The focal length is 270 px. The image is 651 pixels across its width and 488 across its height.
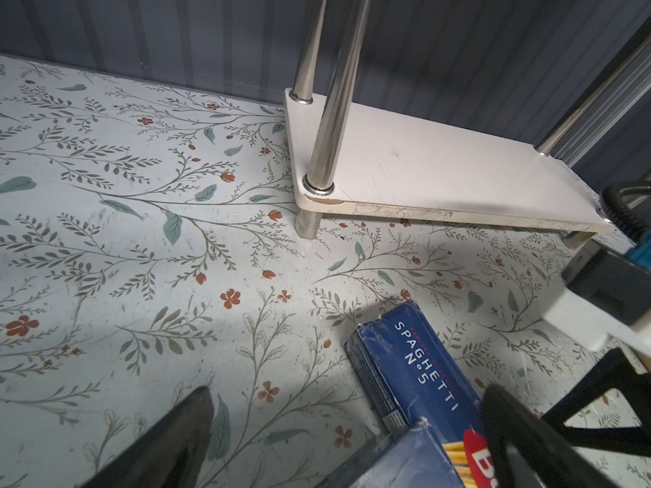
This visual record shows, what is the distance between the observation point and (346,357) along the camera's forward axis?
9.27 inches

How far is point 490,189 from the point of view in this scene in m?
0.34

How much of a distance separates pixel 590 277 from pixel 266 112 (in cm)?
44.0

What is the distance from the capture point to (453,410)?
18.7 centimetres

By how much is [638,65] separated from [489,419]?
0.92 m

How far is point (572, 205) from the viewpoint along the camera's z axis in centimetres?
38.0

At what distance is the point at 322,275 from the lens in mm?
280

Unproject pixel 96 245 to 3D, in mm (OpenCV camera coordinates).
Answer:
(-189, 1, 245)

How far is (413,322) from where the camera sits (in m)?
0.23

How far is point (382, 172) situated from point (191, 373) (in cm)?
24.7

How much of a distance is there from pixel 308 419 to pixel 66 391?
153mm

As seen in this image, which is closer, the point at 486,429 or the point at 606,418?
the point at 486,429

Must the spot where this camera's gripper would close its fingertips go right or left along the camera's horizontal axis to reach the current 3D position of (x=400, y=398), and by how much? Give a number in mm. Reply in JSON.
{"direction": "right", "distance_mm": 47}

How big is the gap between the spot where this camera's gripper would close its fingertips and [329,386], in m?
0.14

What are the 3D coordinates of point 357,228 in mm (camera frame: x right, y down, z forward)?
(41, -17, 333)

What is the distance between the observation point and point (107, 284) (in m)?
0.23

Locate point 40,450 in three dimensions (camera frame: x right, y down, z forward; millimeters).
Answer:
(-156, 107, 166)

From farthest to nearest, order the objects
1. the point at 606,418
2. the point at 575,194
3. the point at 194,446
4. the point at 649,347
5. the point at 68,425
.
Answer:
the point at 575,194 > the point at 606,418 > the point at 68,425 > the point at 649,347 > the point at 194,446

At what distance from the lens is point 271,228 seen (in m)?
0.30

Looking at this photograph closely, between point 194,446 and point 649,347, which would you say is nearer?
point 194,446

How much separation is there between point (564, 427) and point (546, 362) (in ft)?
0.34

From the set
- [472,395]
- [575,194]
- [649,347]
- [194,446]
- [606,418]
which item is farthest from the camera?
[575,194]

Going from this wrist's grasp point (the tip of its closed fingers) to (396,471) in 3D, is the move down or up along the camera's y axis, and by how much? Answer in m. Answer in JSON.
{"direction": "down", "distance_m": 0.051}

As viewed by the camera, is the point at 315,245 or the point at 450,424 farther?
the point at 315,245

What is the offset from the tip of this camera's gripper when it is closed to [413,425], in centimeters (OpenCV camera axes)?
(4.0, 4.0, 4.9)

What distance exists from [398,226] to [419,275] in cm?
7.2

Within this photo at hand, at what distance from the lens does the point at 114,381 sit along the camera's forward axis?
0.629 feet
